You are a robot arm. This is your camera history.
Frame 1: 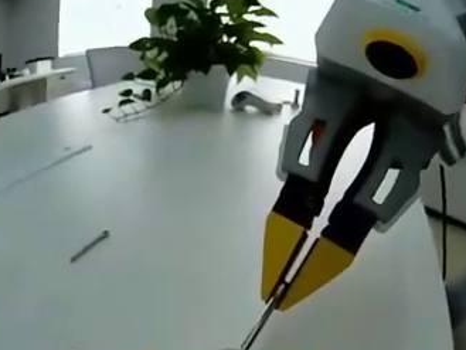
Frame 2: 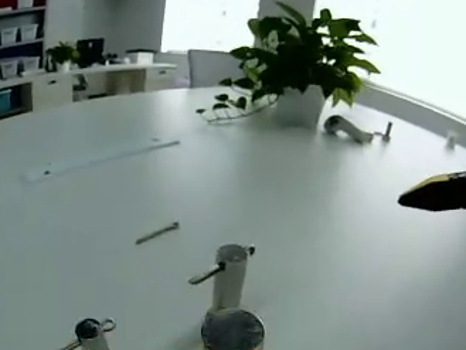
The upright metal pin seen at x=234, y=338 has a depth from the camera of 3.2 inches.
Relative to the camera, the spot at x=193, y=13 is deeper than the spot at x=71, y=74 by 44.6 inches.
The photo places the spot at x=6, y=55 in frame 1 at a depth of 159.7 inches.
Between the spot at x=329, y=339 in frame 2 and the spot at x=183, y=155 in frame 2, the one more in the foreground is the spot at x=329, y=339 in frame 2.
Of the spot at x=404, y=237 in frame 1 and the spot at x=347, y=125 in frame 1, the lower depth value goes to the spot at x=347, y=125 in frame 1.
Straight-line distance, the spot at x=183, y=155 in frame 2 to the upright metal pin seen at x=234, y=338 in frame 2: 17.7 inches.
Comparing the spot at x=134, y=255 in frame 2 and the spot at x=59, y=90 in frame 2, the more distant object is the spot at x=59, y=90 in frame 2.
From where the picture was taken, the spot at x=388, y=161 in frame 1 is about 5.6 inches away.
